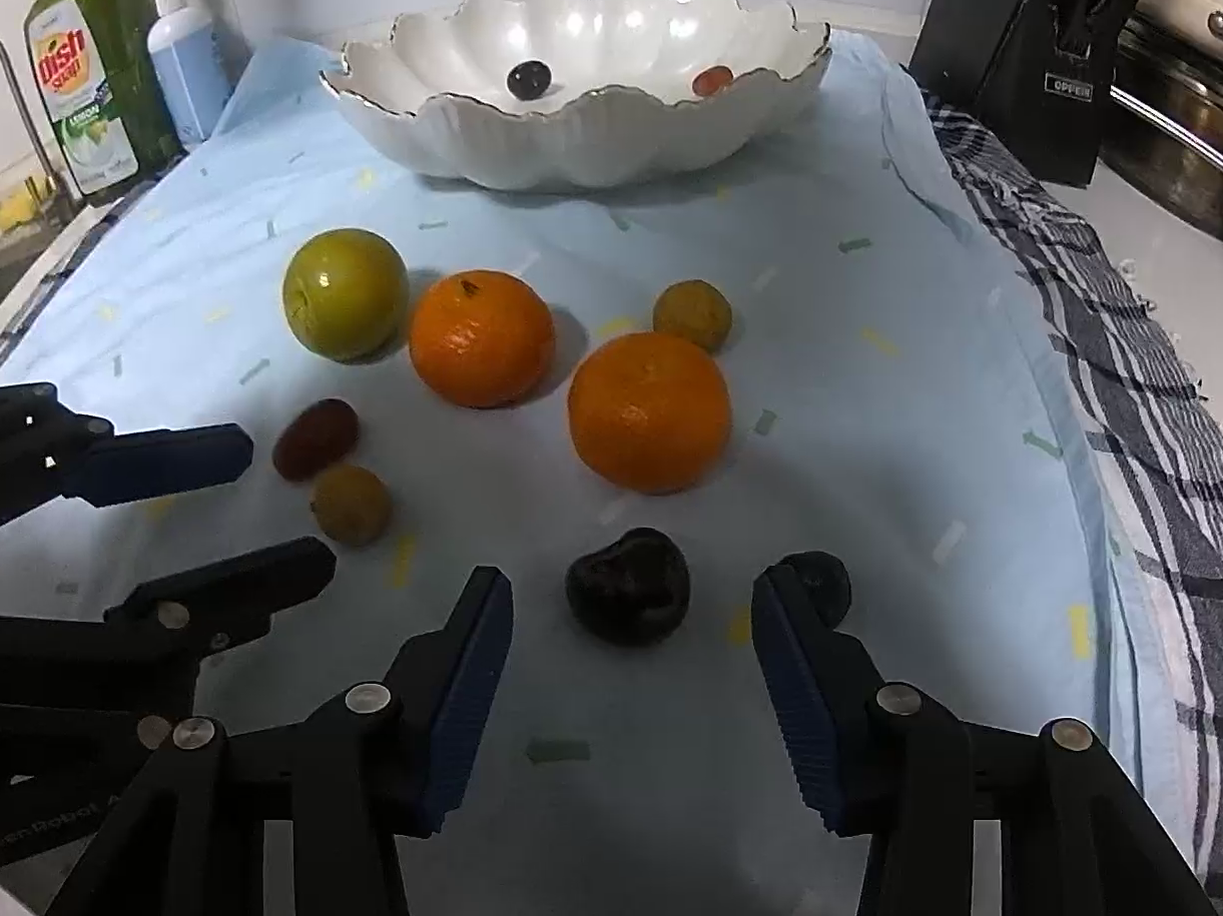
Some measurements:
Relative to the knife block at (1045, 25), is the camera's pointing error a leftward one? Yes.
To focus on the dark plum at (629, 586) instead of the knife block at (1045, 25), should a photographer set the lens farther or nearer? Nearer.
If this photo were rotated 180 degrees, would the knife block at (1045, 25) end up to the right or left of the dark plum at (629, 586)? Left.
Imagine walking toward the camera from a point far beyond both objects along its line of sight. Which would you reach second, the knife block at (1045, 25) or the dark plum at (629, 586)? The dark plum.
